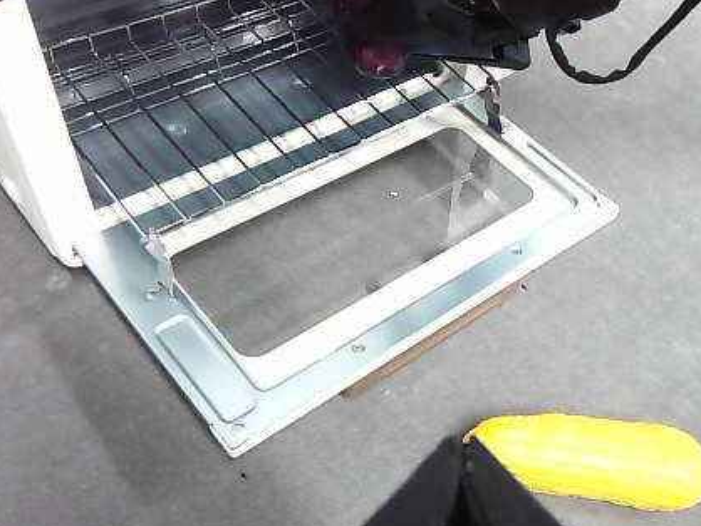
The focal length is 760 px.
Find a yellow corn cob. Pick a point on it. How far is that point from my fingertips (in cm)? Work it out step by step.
Where the fingertips would meet: pixel (466, 491), depth ~ 12.3 cm
Yellow corn cob: pixel (646, 466), depth ~ 40.1 cm
Ahead = object depth - fingertip depth = 40.1 - 12.3 = 27.8 cm
Right of the fingertips ~ 9.7 cm
Down from the fingertips ~ 5.3 cm
Distance = sqrt(ahead**2 + right**2 + down**2) = sqrt(27.8**2 + 9.7**2 + 5.3**2) = 29.9 cm
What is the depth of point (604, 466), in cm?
39.8
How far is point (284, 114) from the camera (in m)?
0.545
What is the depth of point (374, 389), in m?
0.448
